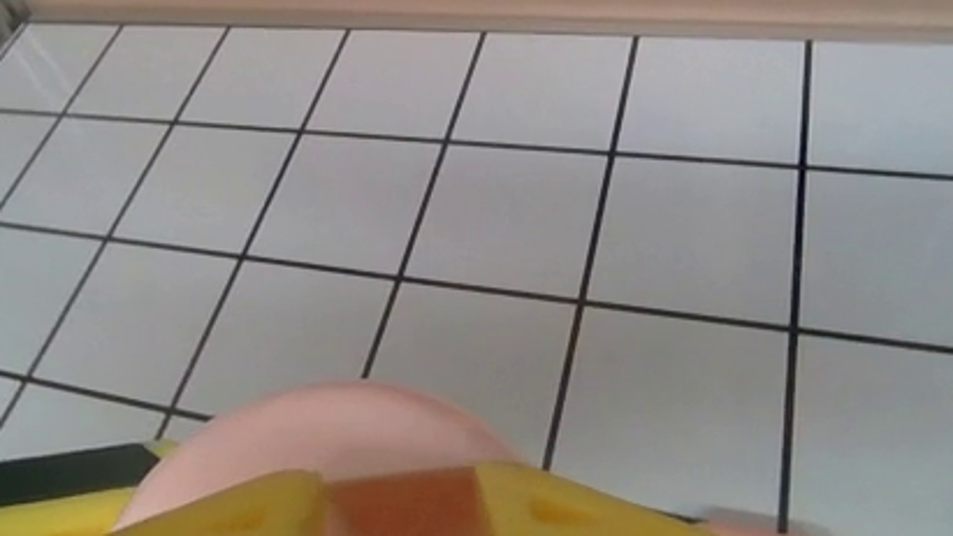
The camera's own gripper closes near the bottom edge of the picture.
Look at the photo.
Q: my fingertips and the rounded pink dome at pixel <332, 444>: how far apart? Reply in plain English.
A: Straight-line range from the fingertips to the rounded pink dome at pixel <332, 444>: 1.0cm.
